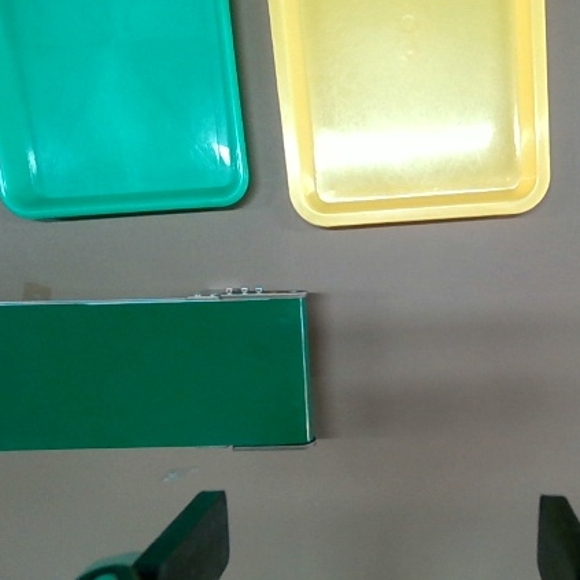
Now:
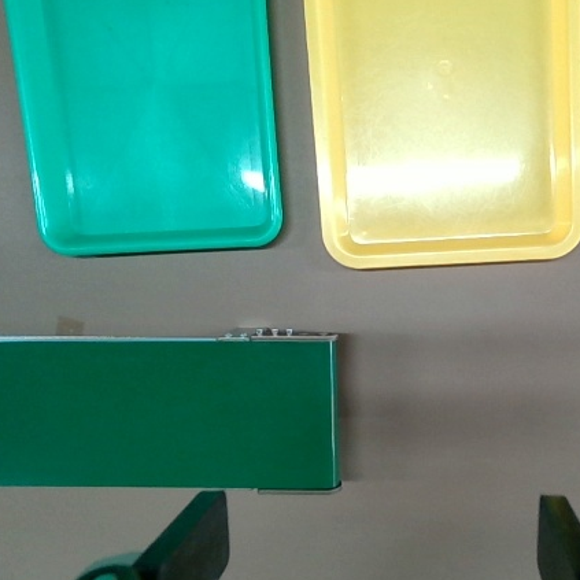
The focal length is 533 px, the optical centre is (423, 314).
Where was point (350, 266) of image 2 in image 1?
[318, 225]
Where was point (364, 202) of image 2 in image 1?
[331, 161]
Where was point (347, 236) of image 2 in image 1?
[314, 195]
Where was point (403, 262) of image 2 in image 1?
[371, 219]
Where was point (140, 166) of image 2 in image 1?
[101, 126]
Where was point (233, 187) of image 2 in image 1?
[198, 146]
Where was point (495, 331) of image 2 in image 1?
[464, 287]
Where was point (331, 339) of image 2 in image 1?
[300, 296]
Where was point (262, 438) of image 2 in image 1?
[235, 395]
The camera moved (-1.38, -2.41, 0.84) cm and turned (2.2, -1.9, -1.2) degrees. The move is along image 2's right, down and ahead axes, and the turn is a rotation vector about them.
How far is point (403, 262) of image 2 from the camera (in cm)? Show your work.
Match in image 1: (371, 219)
Lens distortion: small
With the camera's turn undone = (371, 219) rotated by (-2.2, 1.9, 1.2) degrees = (391, 239)
Disparity in y = 239 - 262 = -23 px
Pixels from centre = 239 - 314 = -75 px
Depth = (focal length * move down - pixels from centre * move ahead) / disparity = (533 * (-2.41) - (-75) * 0.84) / (-23) = (-1284.53 - (-63)) / (-23) = -1221.53 / (-23) = 53.1 cm
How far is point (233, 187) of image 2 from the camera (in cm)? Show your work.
Match in image 1: (198, 146)
Lens distortion: small
With the camera's turn undone = (198, 146) rotated by (-2.2, 1.9, 1.2) degrees = (224, 166)
Disparity in y = 166 - 187 = -21 px
Pixels from centre = 166 - 314 = -148 px
Depth = (focal length * move down - pixels from centre * move ahead) / disparity = (533 * (-2.41) - (-148) * 0.84) / (-21) = (-1284.53 - (-124.32)) / (-21) = -1160.21 / (-21) = 55.2 cm
